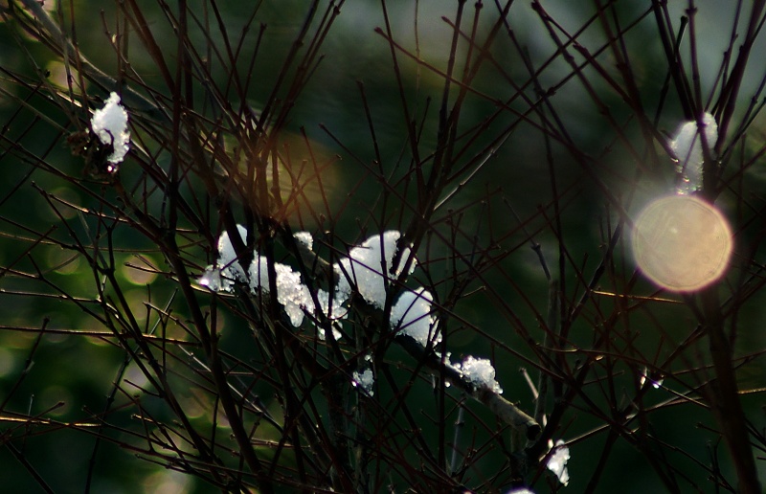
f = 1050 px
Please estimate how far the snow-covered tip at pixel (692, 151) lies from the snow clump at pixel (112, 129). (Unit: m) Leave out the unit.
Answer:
0.294
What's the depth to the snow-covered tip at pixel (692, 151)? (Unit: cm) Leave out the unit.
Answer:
52.1
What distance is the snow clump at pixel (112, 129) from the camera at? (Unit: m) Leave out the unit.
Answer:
0.542
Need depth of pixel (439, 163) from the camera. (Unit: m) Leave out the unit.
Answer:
0.573
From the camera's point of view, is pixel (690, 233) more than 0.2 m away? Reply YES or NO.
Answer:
YES
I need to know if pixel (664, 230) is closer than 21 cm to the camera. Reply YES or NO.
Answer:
NO
